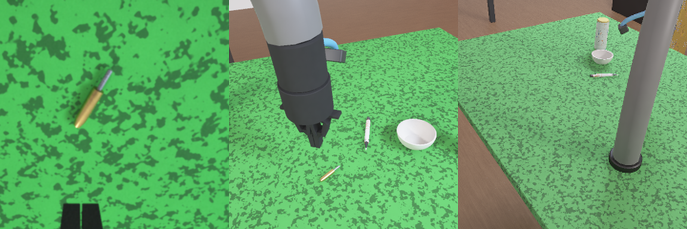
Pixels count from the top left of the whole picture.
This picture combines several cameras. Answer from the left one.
Question: From the wrist camera view, how far is the plug from the fingertips (inches)? Round it. Format: JSON
Answer: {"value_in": 4}

